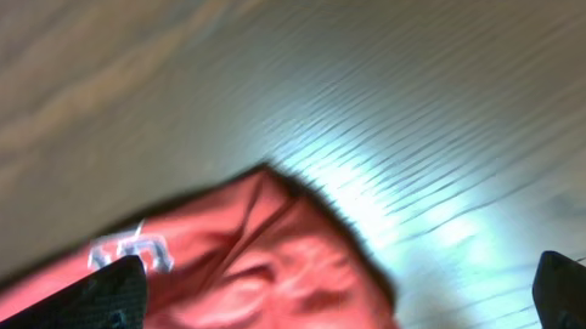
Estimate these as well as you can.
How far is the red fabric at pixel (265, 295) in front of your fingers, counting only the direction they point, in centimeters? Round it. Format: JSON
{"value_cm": 10}

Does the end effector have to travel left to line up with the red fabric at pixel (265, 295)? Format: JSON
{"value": true}

